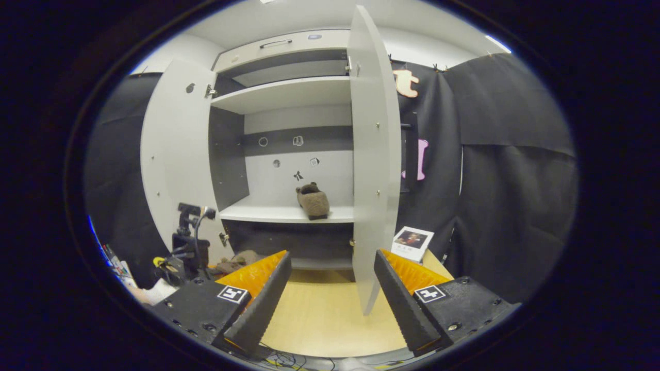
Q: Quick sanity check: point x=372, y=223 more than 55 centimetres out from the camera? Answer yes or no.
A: No.
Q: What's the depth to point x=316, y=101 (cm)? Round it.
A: 57 centimetres.
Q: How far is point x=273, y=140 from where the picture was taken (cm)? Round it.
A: 67 centimetres.
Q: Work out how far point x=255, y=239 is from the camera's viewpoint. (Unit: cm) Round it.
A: 63 centimetres.
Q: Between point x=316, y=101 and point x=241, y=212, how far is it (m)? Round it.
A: 0.55 metres.
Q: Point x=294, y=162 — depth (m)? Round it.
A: 0.70 metres.
